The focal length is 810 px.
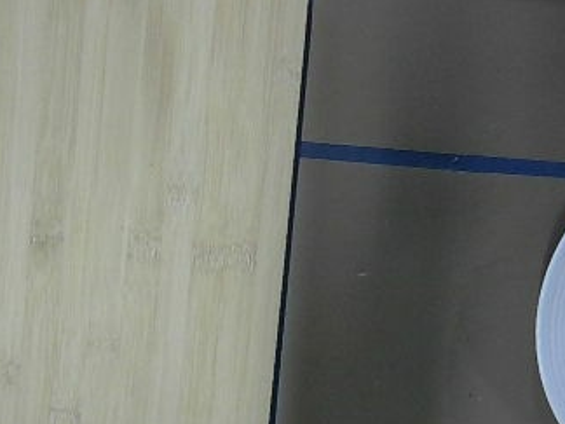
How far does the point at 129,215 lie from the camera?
1.604 feet

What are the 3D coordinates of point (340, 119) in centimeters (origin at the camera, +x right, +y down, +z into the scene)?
(3.6, -5.7, 49.5)

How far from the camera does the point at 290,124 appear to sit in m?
0.483

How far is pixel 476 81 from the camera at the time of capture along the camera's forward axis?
0.491 m

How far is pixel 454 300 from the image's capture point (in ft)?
1.655

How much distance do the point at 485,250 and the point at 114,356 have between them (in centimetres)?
23.9

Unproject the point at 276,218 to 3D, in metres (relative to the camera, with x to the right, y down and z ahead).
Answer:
(-0.004, 0.004, 0.489)

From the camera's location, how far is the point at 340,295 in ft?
1.655

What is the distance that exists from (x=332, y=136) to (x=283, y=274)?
90mm

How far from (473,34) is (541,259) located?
0.479ft

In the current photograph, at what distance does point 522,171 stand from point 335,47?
5.44 inches

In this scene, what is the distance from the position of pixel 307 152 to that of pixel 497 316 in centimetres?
15.9

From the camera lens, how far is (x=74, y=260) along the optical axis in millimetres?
491

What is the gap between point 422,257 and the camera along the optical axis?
501mm

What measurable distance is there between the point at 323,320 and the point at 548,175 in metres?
0.166

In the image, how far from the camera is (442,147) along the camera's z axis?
49.5 centimetres

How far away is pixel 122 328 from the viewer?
49.5cm

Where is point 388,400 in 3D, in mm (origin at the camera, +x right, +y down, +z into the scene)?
(67, 119, 509)
